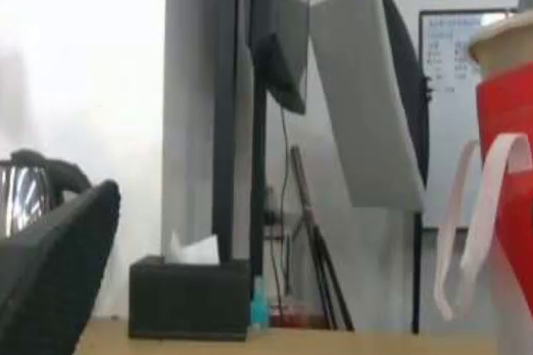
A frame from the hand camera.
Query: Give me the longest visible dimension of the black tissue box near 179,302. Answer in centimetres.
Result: Probably 20.2 cm.
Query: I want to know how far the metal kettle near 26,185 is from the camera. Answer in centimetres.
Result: It's 85.7 cm away.
